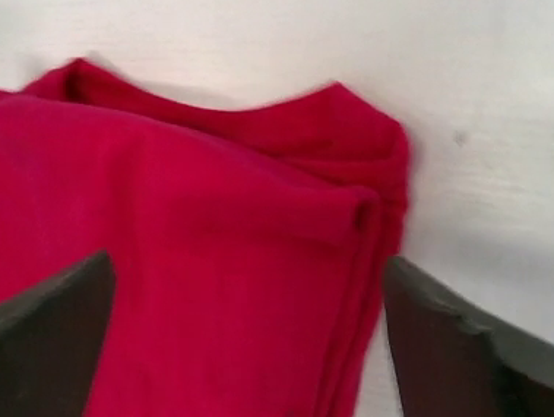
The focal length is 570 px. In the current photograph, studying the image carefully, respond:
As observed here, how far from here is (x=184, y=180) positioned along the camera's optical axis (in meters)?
0.244

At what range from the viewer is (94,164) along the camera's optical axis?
0.263 m

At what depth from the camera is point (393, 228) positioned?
224 mm

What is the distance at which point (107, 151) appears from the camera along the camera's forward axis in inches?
10.11

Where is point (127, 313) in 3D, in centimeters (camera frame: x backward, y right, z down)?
(-27.7, -7.2, 5.1)

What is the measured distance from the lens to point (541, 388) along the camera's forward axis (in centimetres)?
6.8

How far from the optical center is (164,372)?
0.887ft

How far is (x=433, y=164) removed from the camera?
224 millimetres

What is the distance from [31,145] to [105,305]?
0.165m

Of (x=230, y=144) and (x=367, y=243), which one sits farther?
(x=230, y=144)

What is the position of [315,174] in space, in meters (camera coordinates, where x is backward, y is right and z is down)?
(-0.234, 0.015, -0.014)

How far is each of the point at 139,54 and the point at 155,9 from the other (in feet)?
0.078

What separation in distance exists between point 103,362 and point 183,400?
49 mm

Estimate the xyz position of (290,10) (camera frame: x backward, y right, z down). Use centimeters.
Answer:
(-25.1, 0.6, -8.7)

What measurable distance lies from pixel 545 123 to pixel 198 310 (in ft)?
0.540

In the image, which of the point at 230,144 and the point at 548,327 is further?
the point at 230,144

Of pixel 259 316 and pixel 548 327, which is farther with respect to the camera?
pixel 259 316

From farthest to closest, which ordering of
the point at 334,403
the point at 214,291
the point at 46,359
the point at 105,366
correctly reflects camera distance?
the point at 105,366
the point at 214,291
the point at 334,403
the point at 46,359

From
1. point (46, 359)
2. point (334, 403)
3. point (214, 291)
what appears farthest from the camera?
point (214, 291)

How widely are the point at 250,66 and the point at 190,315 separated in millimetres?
117

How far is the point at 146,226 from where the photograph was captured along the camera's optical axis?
261 mm

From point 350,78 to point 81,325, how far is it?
0.519 feet

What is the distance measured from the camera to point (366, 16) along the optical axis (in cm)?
23.5
